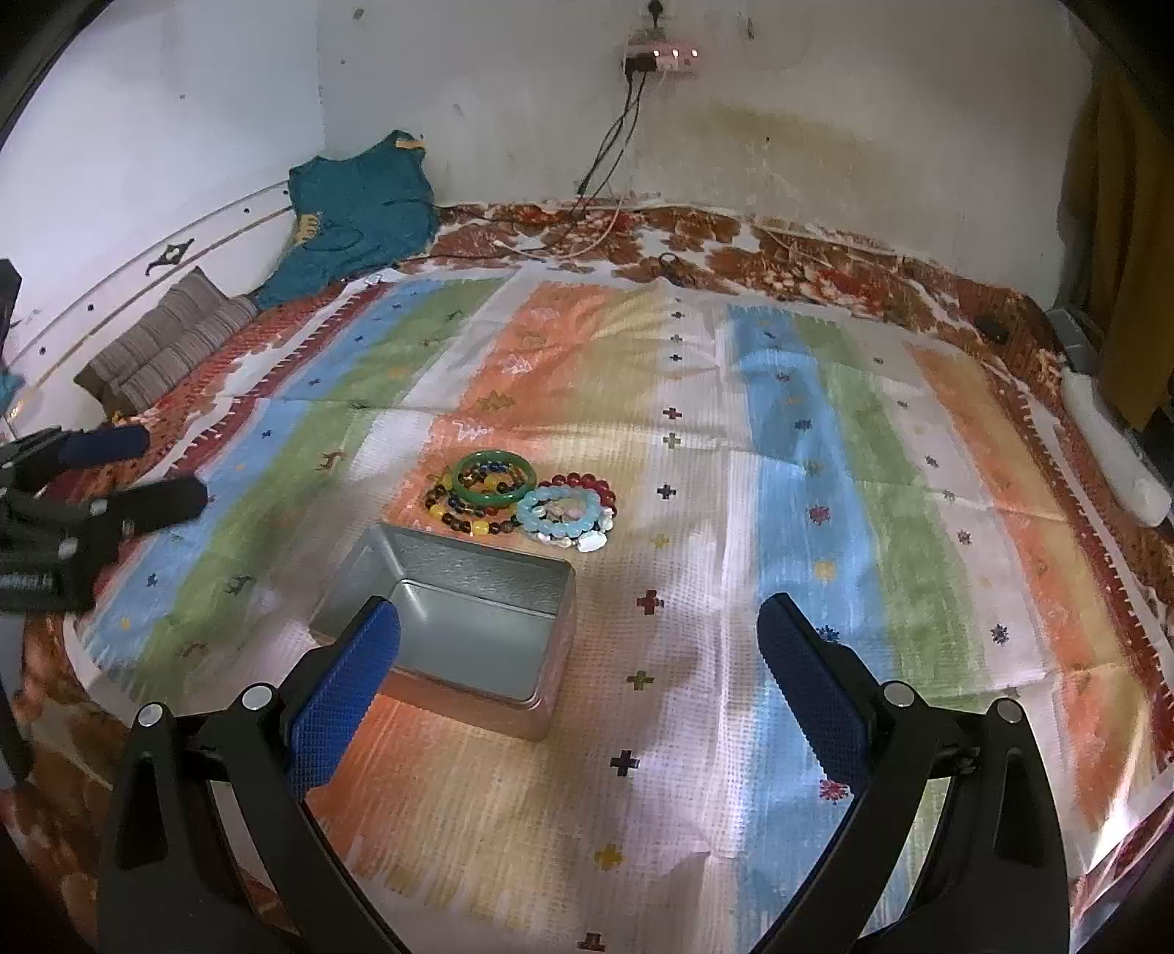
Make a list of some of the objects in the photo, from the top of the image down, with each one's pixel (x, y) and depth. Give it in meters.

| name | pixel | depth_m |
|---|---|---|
| teal cloth | [374, 208] | 0.841 |
| red bead bracelet | [574, 479] | 0.389 |
| light blue bead bracelet | [530, 511] | 0.351 |
| silver metal loaf pan | [487, 632] | 0.282 |

